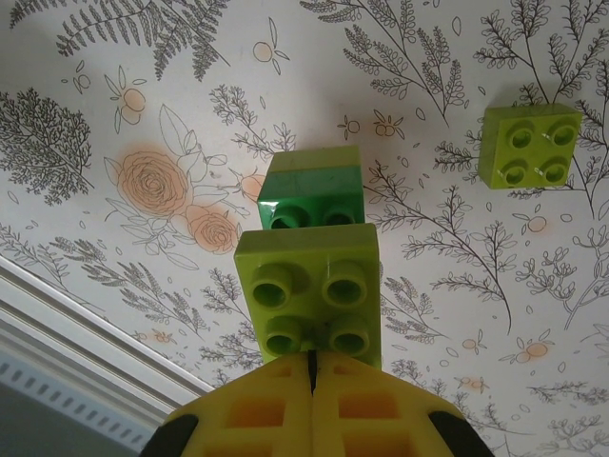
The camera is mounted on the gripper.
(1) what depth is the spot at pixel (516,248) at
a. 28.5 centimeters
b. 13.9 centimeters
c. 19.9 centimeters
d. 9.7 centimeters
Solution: c.
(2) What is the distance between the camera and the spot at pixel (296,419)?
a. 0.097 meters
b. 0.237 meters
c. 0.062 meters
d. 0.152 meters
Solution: c.
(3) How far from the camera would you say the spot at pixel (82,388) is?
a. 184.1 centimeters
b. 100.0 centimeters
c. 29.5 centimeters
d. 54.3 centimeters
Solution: c.
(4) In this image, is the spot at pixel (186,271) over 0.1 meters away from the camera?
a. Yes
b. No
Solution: a.
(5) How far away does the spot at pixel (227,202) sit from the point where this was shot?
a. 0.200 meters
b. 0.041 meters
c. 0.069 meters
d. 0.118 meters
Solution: a.
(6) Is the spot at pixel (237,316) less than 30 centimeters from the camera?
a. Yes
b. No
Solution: a.
